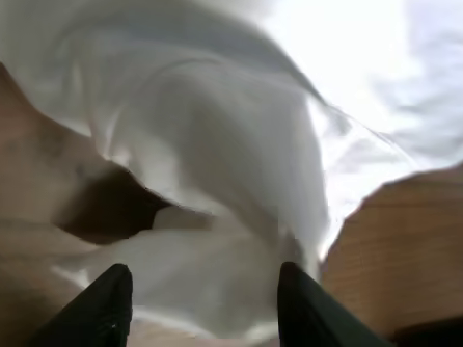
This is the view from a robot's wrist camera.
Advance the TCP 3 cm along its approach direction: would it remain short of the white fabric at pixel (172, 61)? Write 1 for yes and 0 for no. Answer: 1
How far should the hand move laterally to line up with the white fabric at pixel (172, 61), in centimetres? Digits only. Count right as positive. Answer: -1.0
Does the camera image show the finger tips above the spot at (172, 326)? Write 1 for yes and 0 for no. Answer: 1
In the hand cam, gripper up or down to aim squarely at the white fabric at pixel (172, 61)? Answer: up
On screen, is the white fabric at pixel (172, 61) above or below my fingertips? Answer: above
